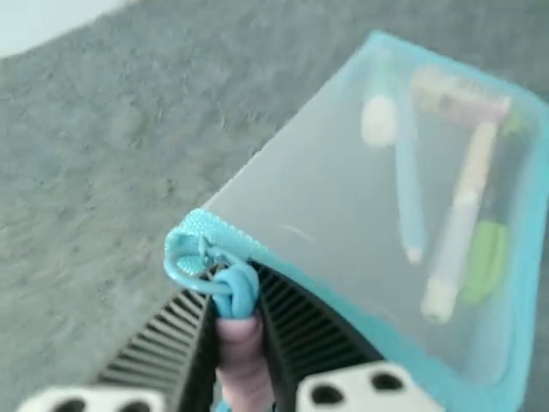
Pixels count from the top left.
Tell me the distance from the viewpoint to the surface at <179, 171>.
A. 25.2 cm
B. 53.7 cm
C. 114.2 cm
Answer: A. 25.2 cm
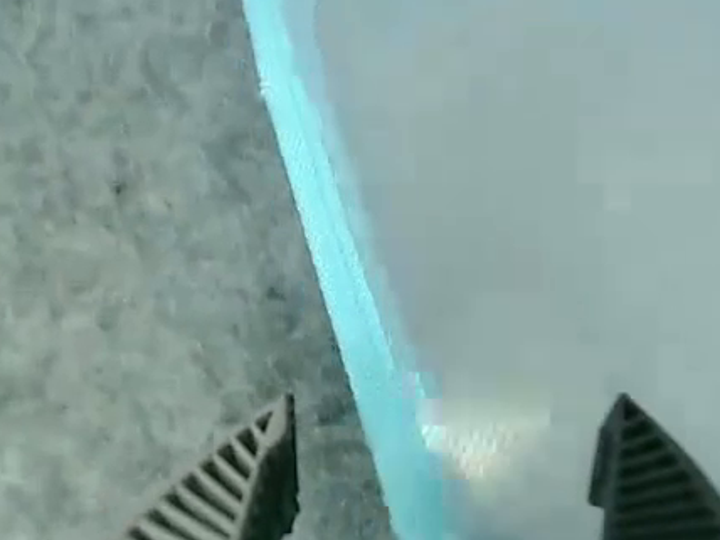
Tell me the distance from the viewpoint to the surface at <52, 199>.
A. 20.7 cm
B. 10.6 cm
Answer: A. 20.7 cm
